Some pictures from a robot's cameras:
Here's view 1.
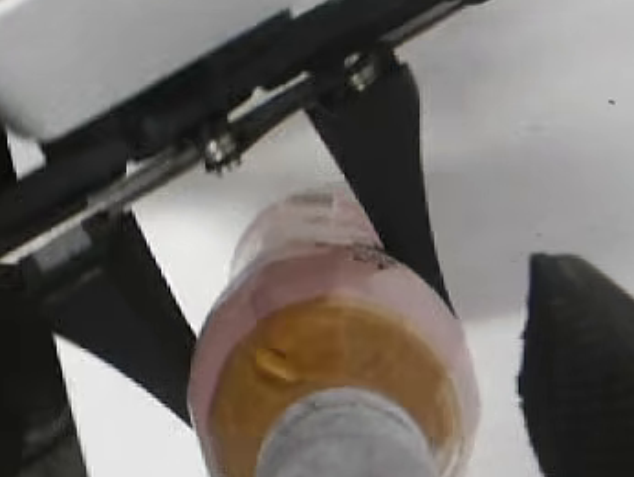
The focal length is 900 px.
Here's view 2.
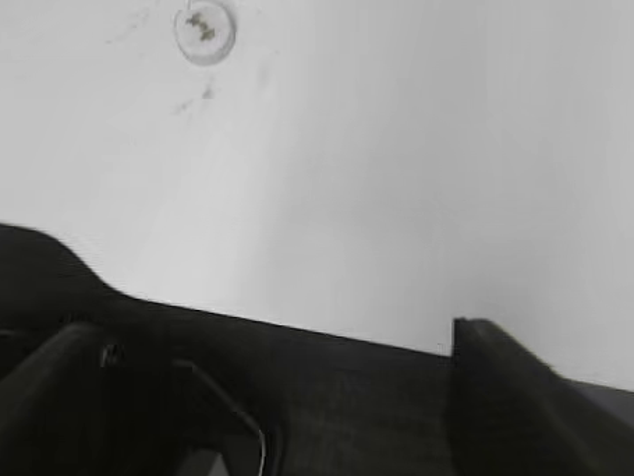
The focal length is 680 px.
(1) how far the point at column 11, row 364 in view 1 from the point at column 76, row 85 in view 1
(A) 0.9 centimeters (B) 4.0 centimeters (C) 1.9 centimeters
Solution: B
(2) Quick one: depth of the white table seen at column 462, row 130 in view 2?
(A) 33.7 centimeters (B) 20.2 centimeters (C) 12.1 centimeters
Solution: A
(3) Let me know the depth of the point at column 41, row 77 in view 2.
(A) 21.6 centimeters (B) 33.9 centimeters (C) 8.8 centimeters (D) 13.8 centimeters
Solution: B
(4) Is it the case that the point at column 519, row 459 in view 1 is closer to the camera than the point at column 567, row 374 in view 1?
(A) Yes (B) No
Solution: B
